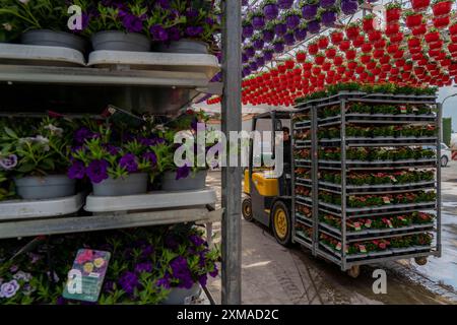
Q: What distance separates the metal shelving rack at <362, 190> from the camera in m? Round it.
A: 3.8 m
Q: distance camera the metal support pole at <343, 185>
[m] Round it.
A: 3.7 m
Q: What would a ruler say the metal support pole at <343, 185> is, lengthwise in m? Round it.
A: 1.8 m
